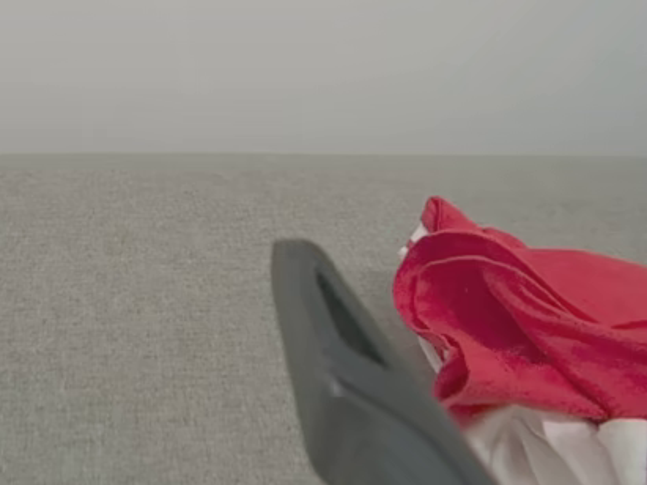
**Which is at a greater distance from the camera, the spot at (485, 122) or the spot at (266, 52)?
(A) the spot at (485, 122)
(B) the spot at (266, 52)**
A

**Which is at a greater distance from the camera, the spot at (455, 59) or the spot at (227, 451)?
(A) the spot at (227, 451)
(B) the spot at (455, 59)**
B

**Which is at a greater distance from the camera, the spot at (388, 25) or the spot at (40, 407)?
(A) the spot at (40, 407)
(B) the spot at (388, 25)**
B

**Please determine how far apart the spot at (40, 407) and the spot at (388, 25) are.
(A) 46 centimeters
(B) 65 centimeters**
A

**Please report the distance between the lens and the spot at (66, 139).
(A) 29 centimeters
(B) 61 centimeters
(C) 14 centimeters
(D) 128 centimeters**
B

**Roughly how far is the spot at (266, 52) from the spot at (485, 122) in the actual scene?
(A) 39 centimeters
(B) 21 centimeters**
B

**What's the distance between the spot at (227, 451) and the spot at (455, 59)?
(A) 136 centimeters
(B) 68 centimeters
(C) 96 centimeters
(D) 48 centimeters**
D

